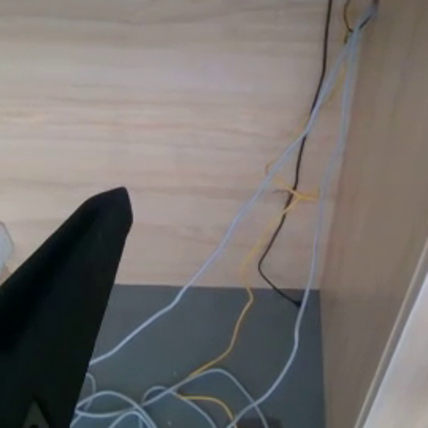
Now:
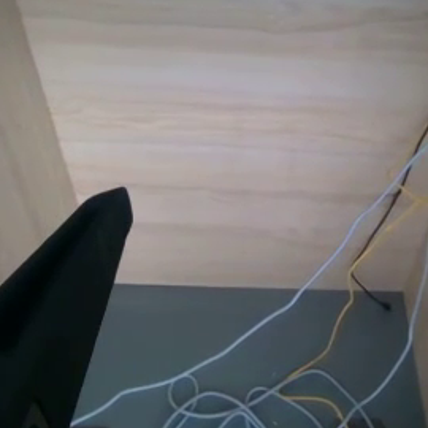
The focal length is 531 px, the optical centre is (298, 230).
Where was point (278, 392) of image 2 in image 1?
[175, 391]
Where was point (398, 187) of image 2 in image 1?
[292, 182]
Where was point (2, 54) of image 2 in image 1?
out of view
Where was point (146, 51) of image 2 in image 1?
[7, 44]
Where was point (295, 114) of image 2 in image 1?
[172, 108]
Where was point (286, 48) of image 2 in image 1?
[148, 40]
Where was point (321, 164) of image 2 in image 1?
[208, 159]
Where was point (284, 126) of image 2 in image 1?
[163, 120]
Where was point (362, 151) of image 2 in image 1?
[247, 146]
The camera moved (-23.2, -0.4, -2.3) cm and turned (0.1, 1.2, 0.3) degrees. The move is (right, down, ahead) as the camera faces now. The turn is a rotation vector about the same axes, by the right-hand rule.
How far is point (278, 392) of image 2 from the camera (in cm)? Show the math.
Same point in image 1: (175, 391)
Lens distortion: small
Corrected for the turn = (175, 391) rotated by (-0.1, -1.2, -0.3) degrees = (164, 394)
Shift in x = 164 - 278 = -114 px
Pixels from centre = 164 - 298 = -134 px
Depth = (focal length * move right - pixels from centre * move ahead) / shift = (531 * (-23.2) - (-134) * (-2.3)) / (-114) = (-12319.2 - 308.2) / (-114) = -12627.4 / (-114) = 110.8 cm
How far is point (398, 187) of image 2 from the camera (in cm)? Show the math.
Same point in image 1: (292, 182)
Lens distortion: small
Corrected for the turn = (292, 182) rotated by (-0.1, -1.2, -0.3) degrees = (281, 183)
Shift in x = 281 - 398 = -117 px
Pixels from centre = 281 - 298 = -17 px
Depth = (focal length * move right - pixels from centre * move ahead) / shift = (531 * (-23.2) - (-17) * (-2.3)) / (-117) = (-12319.2 - 39.1) / (-117) = -12358.3 / (-117) = 105.6 cm
